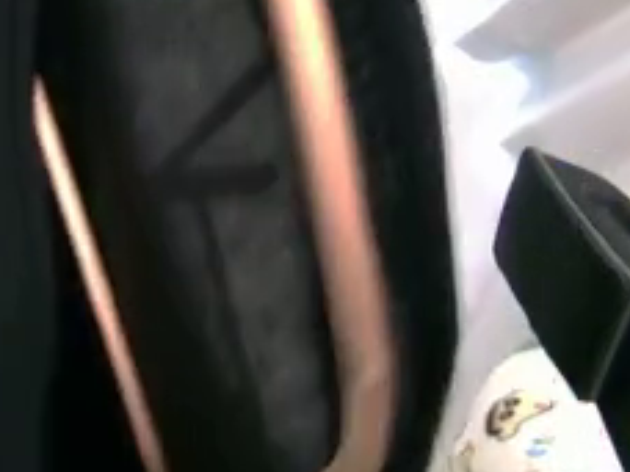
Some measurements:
How far back from the lens is point (476,109) in centimetres? Roughly is fine. Return JSON.
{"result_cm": 154}
How far into the scene is point (512,73), counting from the camera in centimetres? Roughly is fine. Return JSON.
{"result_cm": 147}
Where along the depth axis is point (534,73), counting from the camera in centimetres? Roughly is fine. Return JSON.
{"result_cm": 145}
